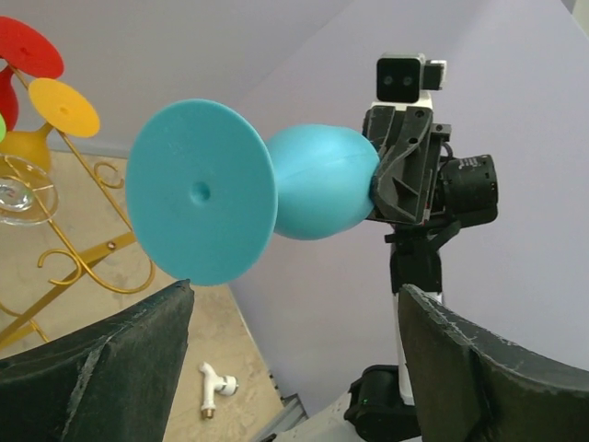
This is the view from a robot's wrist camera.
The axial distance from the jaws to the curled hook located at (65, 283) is 14.8 centimetres.
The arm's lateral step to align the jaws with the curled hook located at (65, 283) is 25.6 centimetres left.
